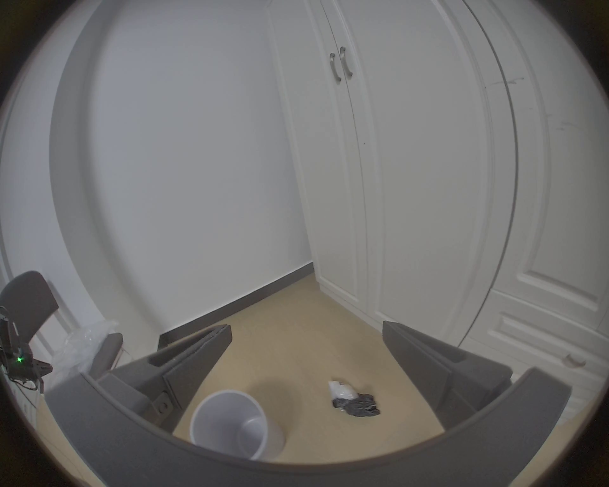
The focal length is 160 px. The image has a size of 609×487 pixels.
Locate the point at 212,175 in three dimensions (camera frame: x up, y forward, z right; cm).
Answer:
(35.3, 73.2, -46.9)

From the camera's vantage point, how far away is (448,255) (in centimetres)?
33.4

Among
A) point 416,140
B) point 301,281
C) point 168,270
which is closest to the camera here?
point 416,140

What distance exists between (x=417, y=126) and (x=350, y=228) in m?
0.402

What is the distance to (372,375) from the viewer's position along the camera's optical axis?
515mm

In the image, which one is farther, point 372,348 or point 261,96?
point 261,96

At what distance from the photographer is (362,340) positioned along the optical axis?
67.7 cm

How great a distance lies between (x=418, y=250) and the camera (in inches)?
16.00

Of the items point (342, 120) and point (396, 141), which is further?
point (342, 120)

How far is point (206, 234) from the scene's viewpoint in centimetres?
79.0

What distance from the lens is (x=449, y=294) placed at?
1.162ft

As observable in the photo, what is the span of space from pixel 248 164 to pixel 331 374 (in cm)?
108.6

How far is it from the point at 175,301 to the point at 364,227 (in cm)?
104.6

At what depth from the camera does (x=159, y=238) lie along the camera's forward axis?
0.655 metres

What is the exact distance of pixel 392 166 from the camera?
380 mm

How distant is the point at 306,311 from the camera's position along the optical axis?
924 mm

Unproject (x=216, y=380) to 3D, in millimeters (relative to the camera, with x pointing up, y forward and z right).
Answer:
(-632, 567, -409)

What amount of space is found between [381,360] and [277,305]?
67.6cm

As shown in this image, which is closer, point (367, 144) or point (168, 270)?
point (367, 144)

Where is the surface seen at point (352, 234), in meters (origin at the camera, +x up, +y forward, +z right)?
(0.038, 0.614, 0.181)

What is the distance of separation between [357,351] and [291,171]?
1.033 meters

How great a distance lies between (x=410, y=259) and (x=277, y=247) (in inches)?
30.94

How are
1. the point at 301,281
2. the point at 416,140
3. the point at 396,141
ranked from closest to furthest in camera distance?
the point at 416,140
the point at 396,141
the point at 301,281
